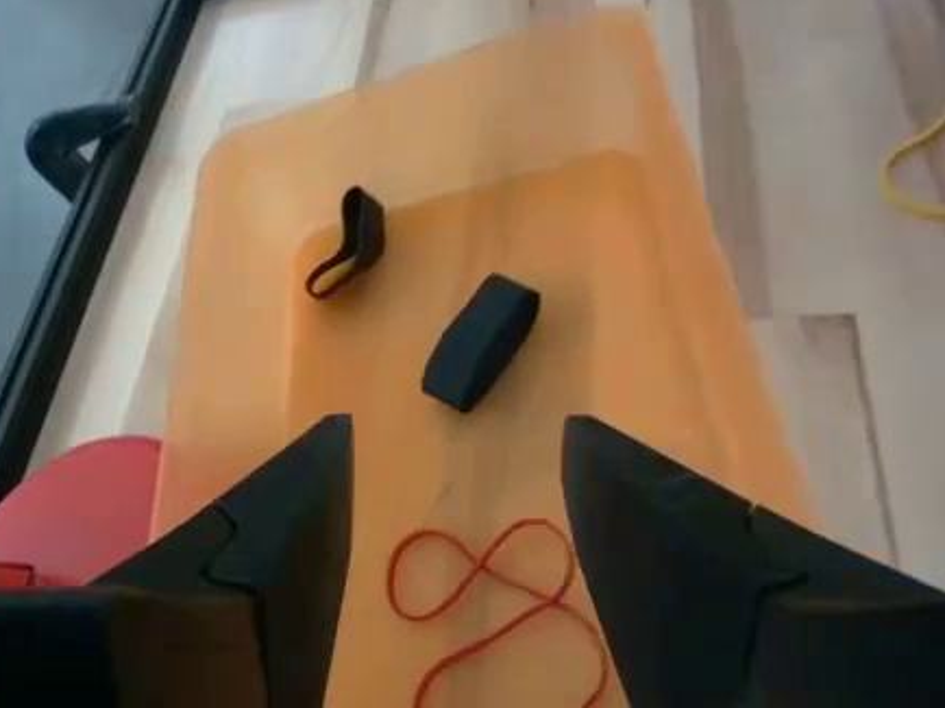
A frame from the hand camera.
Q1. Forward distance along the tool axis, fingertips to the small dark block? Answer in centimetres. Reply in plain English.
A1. 15.0 centimetres in the pointing direction.

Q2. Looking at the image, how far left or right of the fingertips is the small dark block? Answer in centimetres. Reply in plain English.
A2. Should be 2.2 centimetres right.

